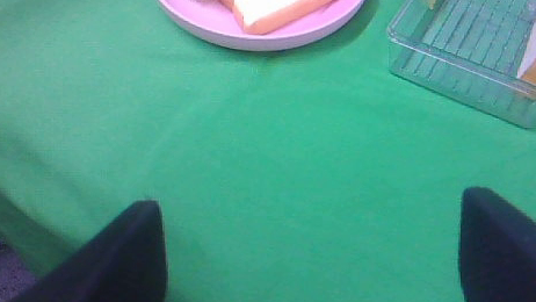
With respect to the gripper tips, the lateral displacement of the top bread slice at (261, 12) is 3 cm to the left.
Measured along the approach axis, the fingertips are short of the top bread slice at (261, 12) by 37 cm.
